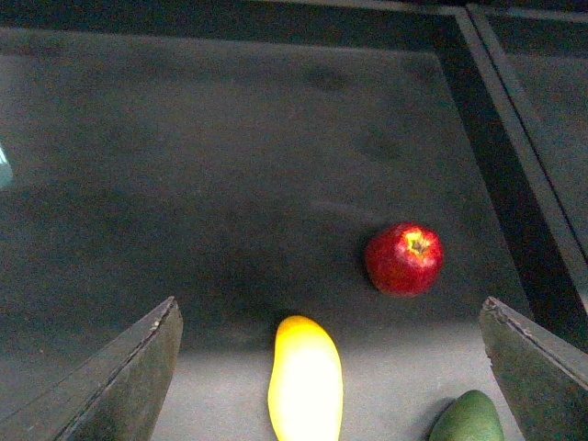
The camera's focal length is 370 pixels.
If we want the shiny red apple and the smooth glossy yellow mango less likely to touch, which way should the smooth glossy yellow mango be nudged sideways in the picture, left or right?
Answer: left
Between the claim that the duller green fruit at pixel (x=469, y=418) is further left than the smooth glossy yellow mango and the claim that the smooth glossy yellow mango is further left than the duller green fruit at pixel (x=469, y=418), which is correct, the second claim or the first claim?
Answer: the second claim
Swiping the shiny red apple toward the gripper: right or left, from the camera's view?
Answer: left
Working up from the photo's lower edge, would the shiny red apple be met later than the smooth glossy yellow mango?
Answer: yes
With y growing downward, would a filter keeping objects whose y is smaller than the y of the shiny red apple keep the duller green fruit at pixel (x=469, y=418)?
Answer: no
